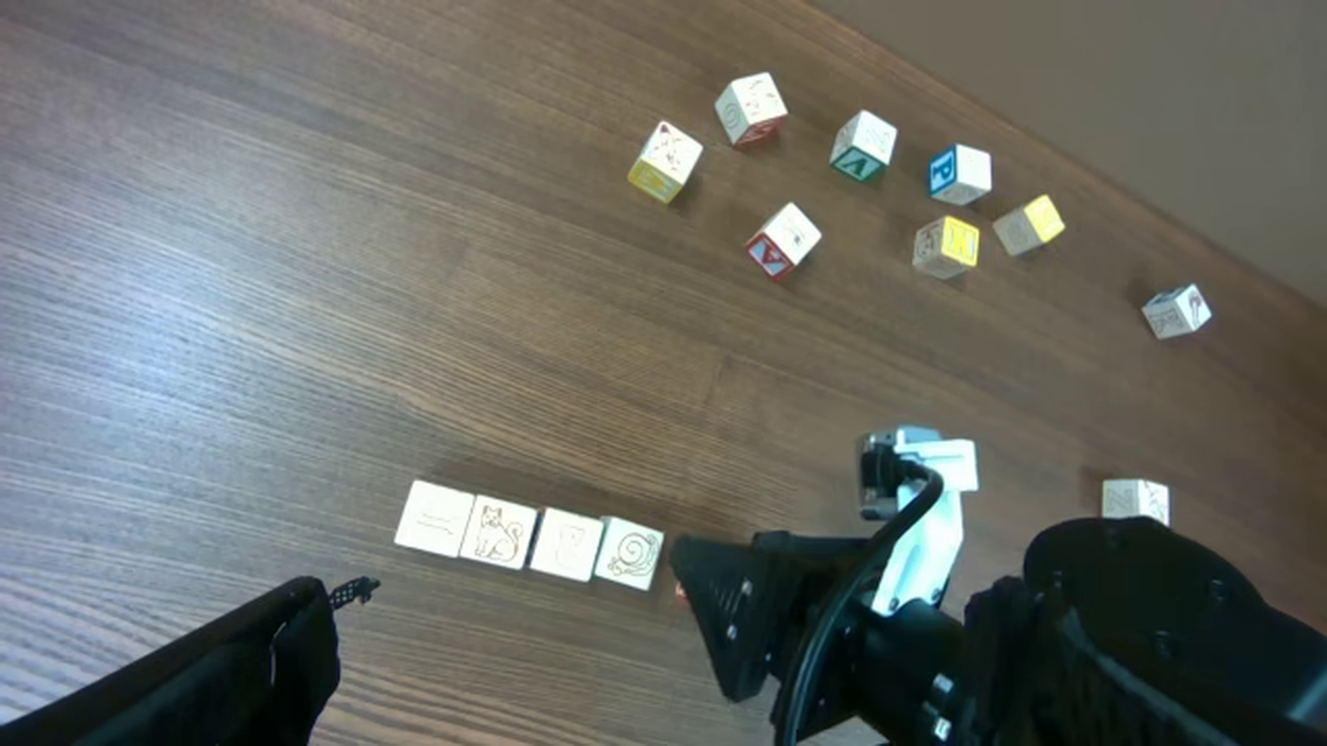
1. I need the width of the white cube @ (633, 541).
29 millimeters
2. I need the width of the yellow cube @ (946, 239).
41 millimeters
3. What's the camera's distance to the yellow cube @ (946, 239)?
452 millimeters
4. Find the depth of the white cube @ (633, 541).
341 millimeters
